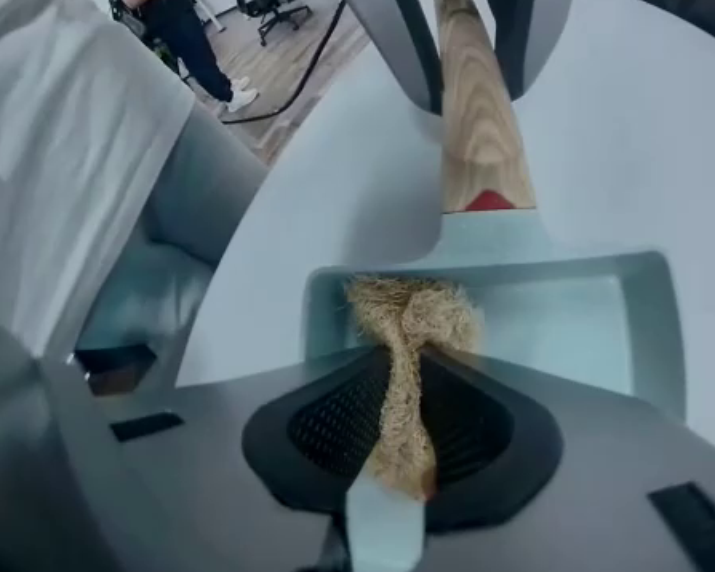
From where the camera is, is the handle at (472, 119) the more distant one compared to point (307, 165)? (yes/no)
no

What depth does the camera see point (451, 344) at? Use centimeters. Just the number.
10.9

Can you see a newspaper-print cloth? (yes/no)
no

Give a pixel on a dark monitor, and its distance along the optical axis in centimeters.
not in this picture

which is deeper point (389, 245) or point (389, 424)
point (389, 245)

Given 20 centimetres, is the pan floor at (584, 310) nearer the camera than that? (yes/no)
yes

